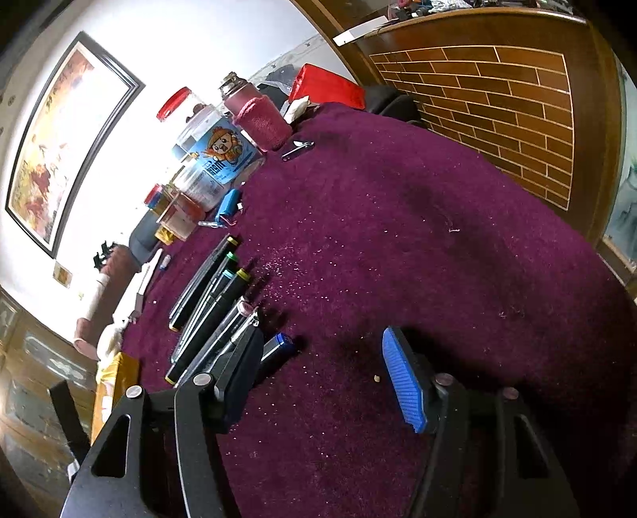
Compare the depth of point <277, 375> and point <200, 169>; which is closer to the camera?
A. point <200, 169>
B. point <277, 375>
B
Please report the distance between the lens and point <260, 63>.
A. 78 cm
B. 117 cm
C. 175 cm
B
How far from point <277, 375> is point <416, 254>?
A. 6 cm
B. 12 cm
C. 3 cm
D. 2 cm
B
